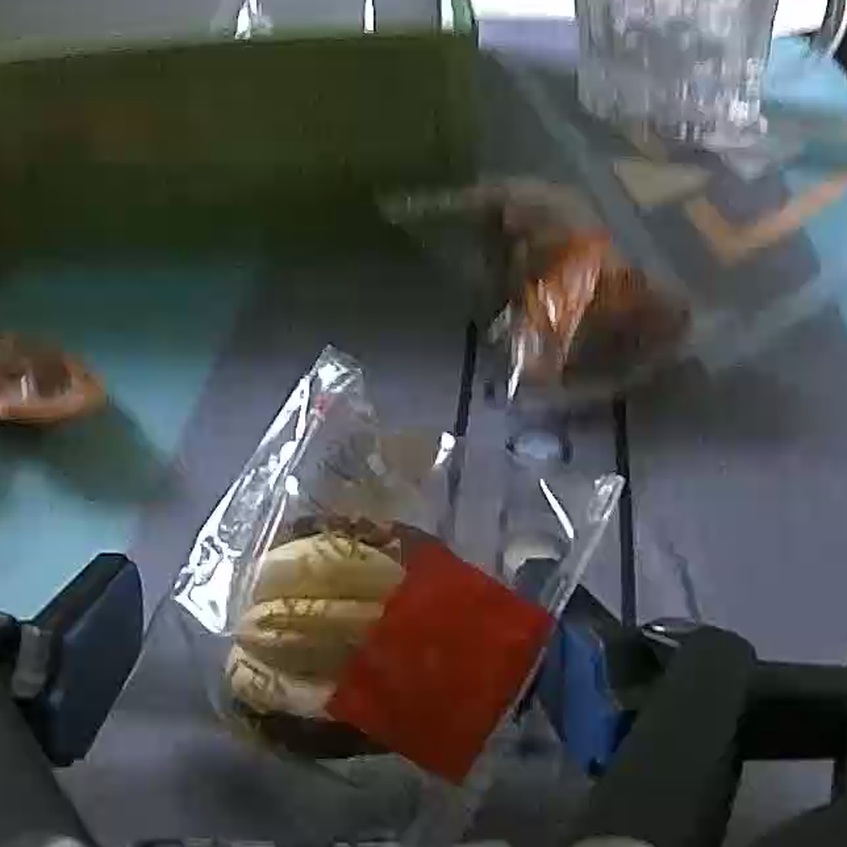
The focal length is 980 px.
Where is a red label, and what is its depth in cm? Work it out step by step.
Position in the image: (443, 664)
Opposite edges: (393, 750), (490, 576)
Span in the image = √((490 - 393)² + (750 - 576)²) = 199 px
Actual span ≈ 2.4 cm
Distance from the camera = focal length × actual span / span in the image = 980 × 2.4 / 199 = 11.8 cm
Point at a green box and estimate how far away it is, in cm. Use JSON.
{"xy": [86, 119], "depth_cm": 26.6}
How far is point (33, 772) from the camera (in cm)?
6.7
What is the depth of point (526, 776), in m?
0.13
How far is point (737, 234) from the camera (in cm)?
28.7
